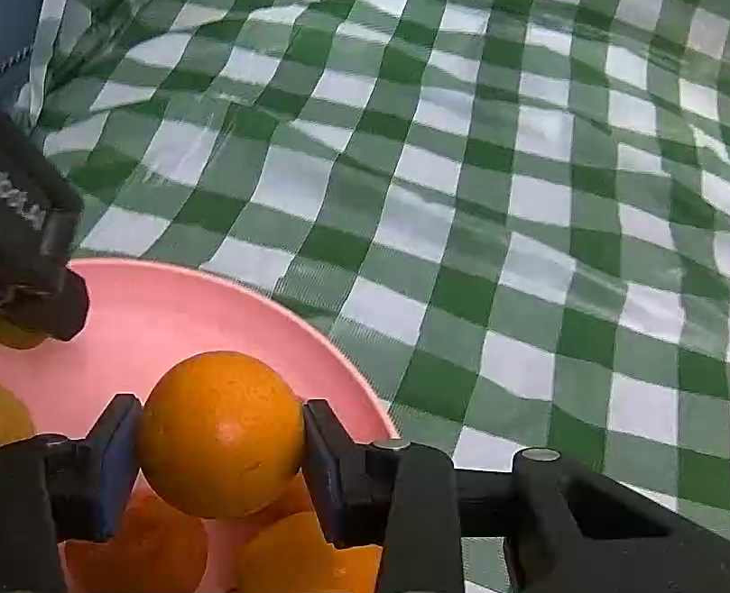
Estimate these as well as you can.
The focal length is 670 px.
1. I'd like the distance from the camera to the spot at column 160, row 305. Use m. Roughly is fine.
0.24
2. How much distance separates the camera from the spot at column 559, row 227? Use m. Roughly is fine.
0.33
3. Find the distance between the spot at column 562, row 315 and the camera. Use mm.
295
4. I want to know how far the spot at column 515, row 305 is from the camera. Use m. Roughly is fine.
0.30
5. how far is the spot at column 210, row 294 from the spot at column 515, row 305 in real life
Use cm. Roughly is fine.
14
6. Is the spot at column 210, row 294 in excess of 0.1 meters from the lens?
yes
